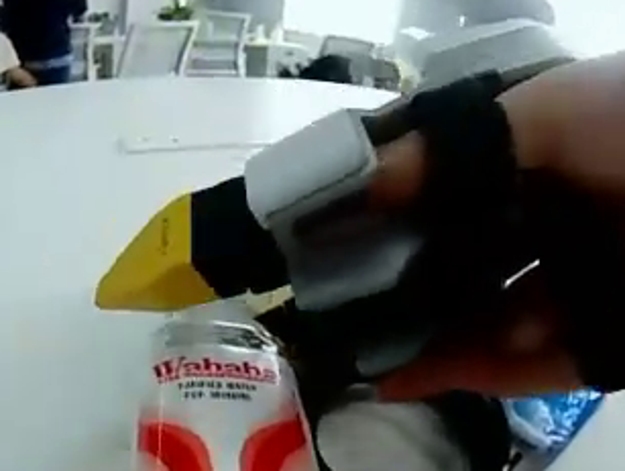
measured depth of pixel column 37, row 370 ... 16.1 centimetres
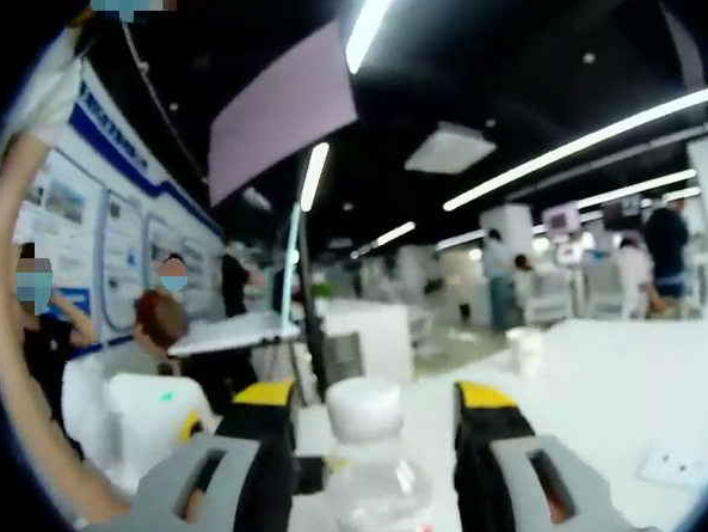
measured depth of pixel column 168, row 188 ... 261.9 centimetres
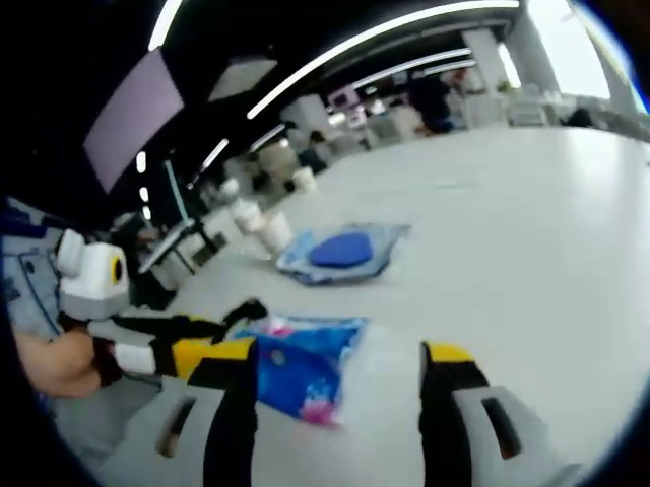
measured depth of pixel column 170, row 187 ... 57.4 centimetres
